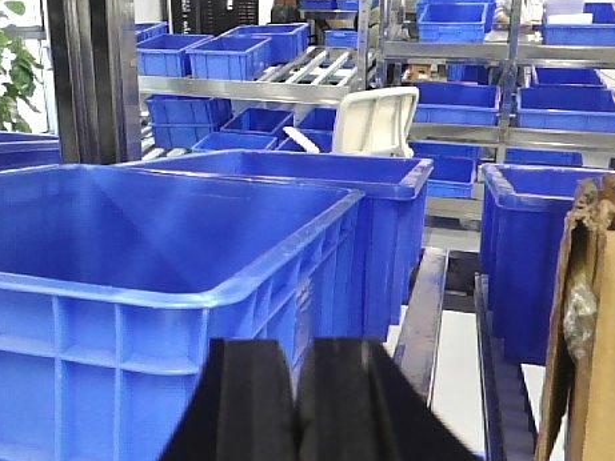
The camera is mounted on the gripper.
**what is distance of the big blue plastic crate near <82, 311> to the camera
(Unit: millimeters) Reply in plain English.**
The depth is 259 mm.

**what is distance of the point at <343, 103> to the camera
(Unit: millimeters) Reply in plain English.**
The depth is 2219 mm.

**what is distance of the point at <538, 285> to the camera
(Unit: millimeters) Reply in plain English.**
The depth is 648 mm.

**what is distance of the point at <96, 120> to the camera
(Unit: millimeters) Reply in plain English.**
The depth is 958 mm.

